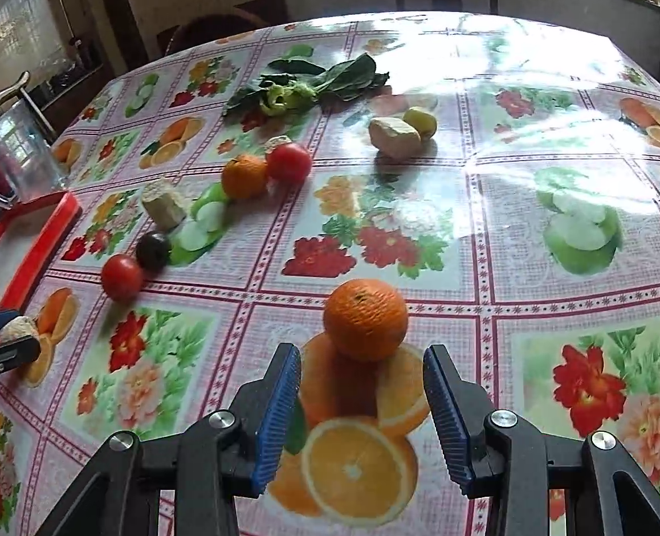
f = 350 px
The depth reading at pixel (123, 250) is 247 mm.
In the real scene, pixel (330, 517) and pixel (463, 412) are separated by 79 mm, point to point.
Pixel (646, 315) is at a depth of 115 mm.
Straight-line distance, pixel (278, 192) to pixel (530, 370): 197 mm.
